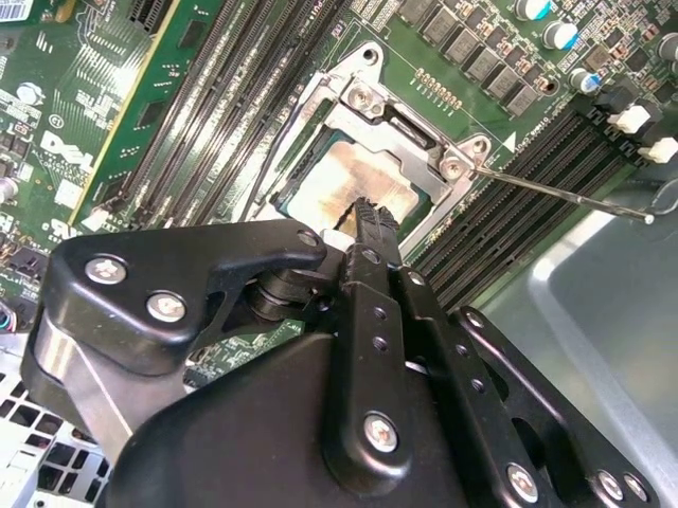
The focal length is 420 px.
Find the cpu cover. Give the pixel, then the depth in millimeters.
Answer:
(418, 147), 161 millimeters

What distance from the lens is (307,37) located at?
0.144 m

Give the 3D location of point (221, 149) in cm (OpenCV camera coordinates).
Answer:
(-4.5, -4.0, 16.3)

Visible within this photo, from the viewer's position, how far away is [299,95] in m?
0.154

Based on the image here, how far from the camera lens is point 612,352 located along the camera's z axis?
151 millimetres

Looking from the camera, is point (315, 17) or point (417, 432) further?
point (315, 17)

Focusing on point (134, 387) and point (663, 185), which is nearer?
point (134, 387)

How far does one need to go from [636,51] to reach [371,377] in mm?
159

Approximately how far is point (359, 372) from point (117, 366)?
0.039 m

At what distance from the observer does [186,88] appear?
0.490 feet

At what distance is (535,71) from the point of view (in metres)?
0.152

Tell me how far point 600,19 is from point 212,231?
0.150 m

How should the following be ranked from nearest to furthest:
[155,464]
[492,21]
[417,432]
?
[155,464]
[417,432]
[492,21]

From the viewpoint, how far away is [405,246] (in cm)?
18.9

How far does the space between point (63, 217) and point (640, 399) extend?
0.230 metres

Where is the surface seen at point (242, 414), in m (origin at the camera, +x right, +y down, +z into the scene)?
(-0.014, 0.024, 0.061)

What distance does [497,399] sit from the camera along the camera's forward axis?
8.3 centimetres

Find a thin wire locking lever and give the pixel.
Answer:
(560,194)

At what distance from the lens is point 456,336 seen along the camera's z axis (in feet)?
0.327
